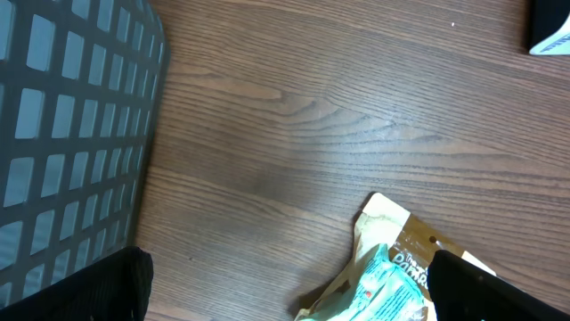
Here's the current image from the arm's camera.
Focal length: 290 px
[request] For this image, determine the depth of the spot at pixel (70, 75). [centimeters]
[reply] 17.4 cm.
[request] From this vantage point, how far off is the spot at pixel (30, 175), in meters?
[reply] 0.159 m.
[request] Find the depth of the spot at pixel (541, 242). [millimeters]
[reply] 326 mm.
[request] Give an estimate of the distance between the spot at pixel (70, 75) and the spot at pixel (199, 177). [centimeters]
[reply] 18.1 cm.
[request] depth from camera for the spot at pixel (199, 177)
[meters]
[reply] 0.338 m.
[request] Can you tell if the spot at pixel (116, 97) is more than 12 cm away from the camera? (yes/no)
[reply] Yes.
